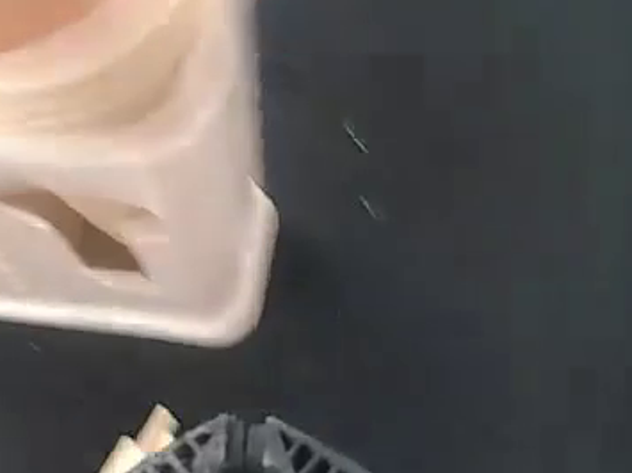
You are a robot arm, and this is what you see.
What distance is the point at (317, 6) from the camera at? Answer in a sentence. The point at (317, 6) is at a depth of 0.356 m.
What distance is the point at (390, 360) from the camera at? Answer in a sentence. The point at (390, 360) is at a depth of 0.305 m.
What distance is the point at (271, 228) from the camera at? Answer in a sentence. The point at (271, 228) is at a depth of 0.319 m.
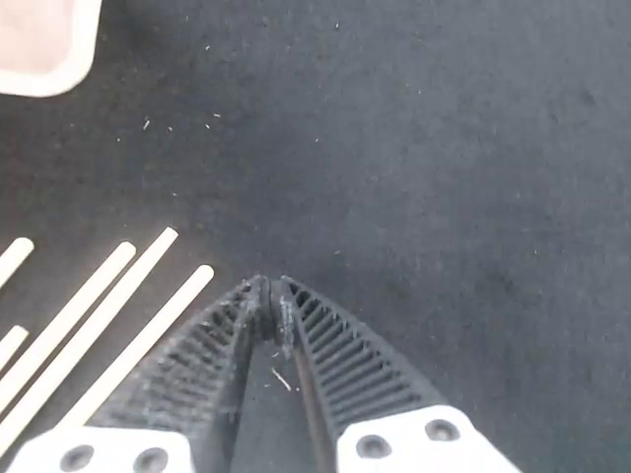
What distance is the basket @ (39, 49) from the camera at? Answer in a sentence. The basket @ (39, 49) is at a depth of 0.156 m.
What distance is the point at (279, 118) from the camera at? Answer in a sentence. The point at (279, 118) is at a depth of 0.175 m.
What distance is the point at (271, 138) from the camera at? Answer in a sentence. The point at (271, 138) is at a depth of 0.173 m.
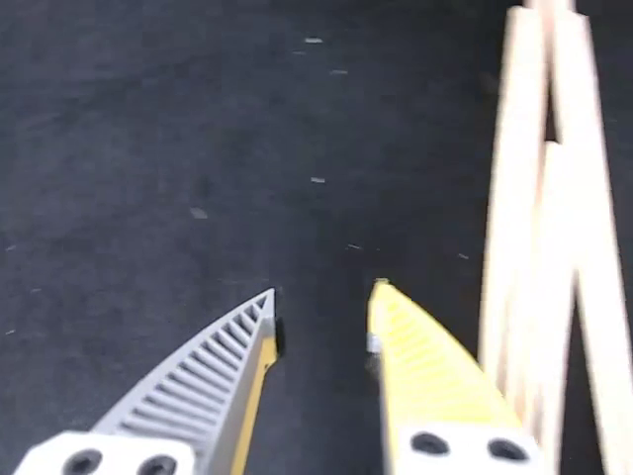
What distance is the loose chopsticks @ (540, 247) from the camera at? Answer in a sentence. The loose chopsticks @ (540, 247) is at a depth of 0.155 m.
What distance is the point at (185, 21) from the camera at? Answer in a sentence. The point at (185, 21) is at a depth of 0.163 m.
What distance is the point at (268, 286) from the camera at? Answer in a sentence. The point at (268, 286) is at a depth of 0.156 m.
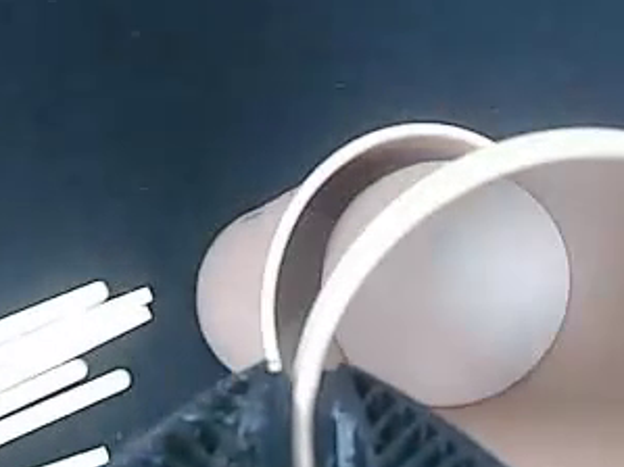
What distance is the point at (99, 86) from the camera at? Answer in a sentence. The point at (99, 86) is at a depth of 0.251 m.
What distance is the point at (115, 299) from the camera at? Answer in a sentence. The point at (115, 299) is at a depth of 0.262 m.
What distance is the point at (595, 105) from the camera at? Answer in a sentence. The point at (595, 105) is at a depth of 0.310 m.
